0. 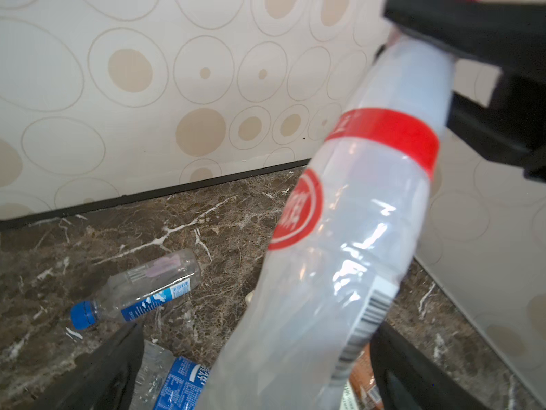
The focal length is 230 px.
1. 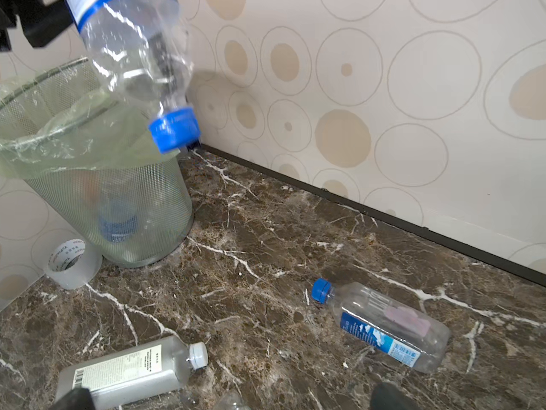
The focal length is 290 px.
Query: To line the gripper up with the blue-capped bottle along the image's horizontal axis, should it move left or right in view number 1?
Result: Right
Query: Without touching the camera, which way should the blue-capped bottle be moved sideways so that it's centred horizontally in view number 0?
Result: Right
